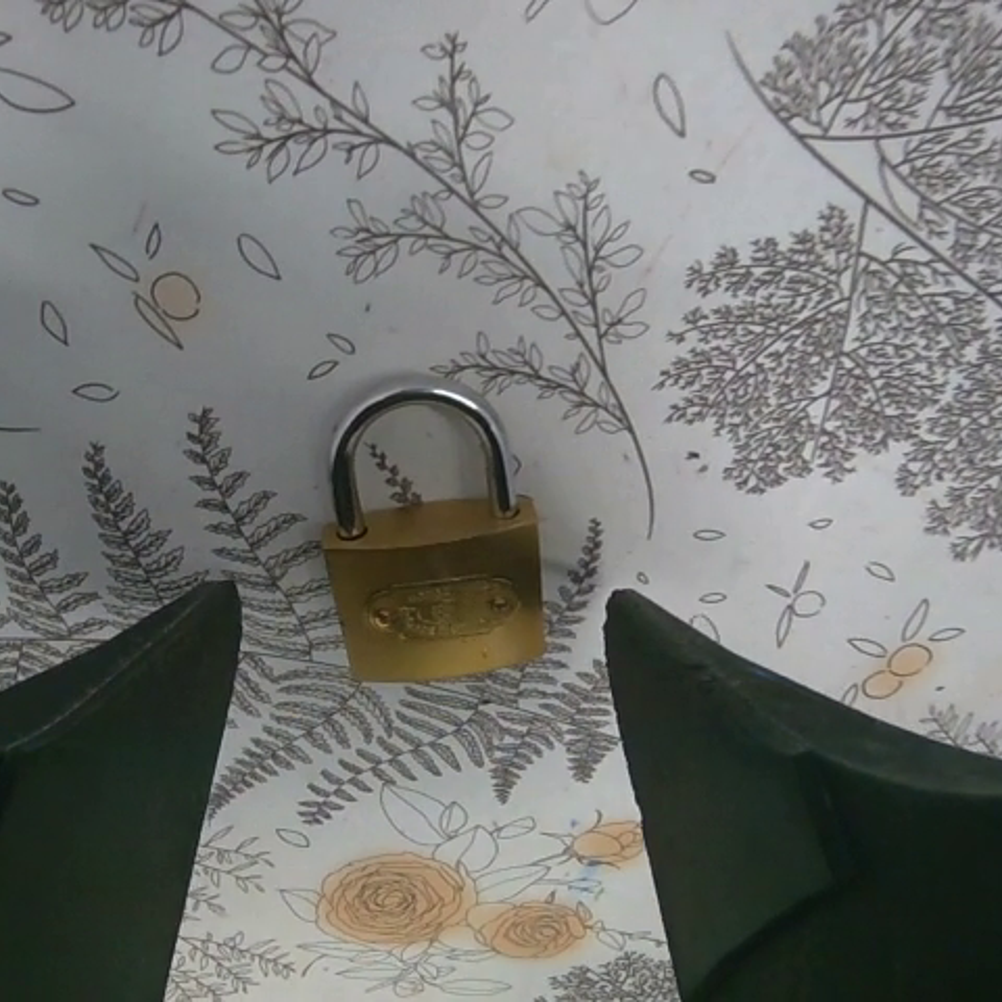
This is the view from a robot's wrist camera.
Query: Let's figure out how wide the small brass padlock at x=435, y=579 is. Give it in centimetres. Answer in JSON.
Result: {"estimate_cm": 3.7}
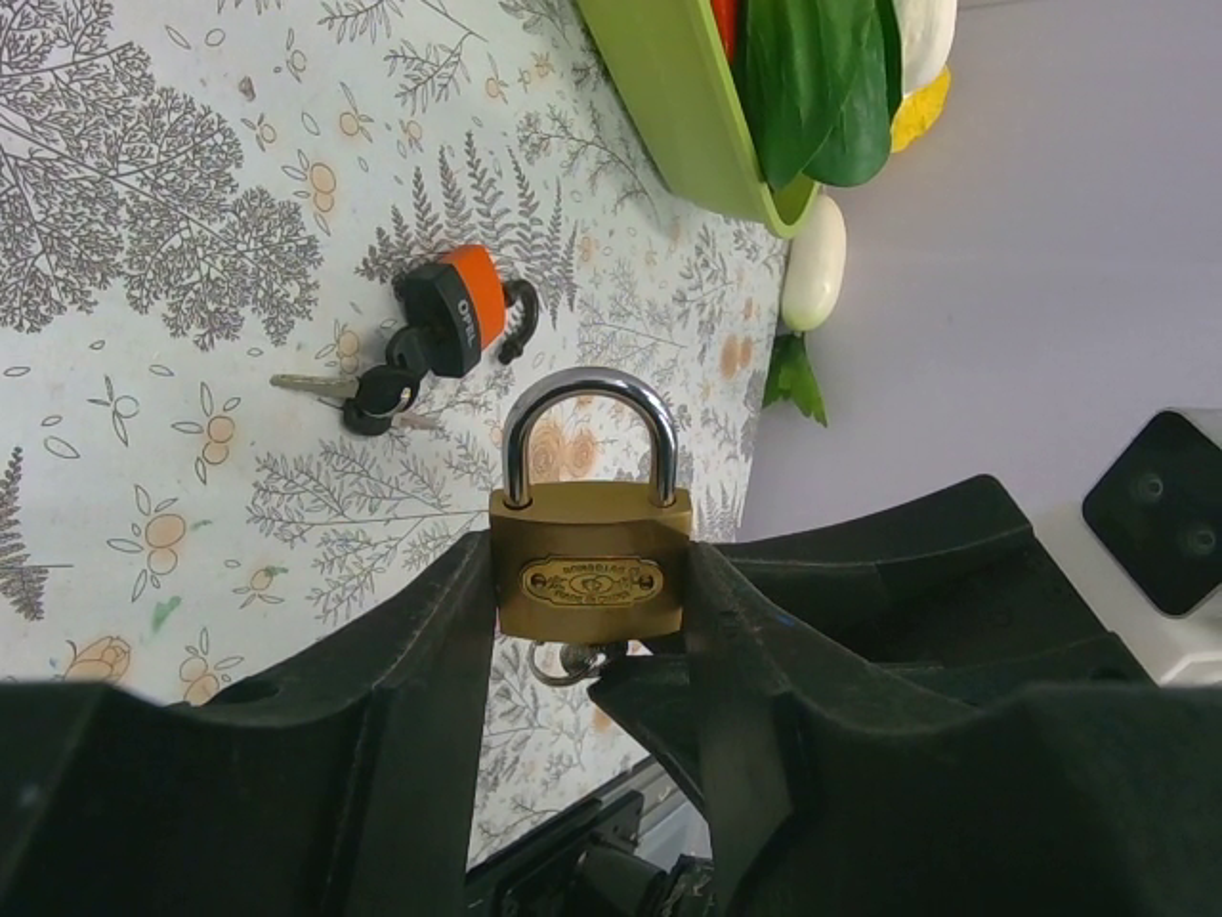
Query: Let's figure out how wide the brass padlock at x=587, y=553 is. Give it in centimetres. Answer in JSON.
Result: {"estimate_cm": 3.6}
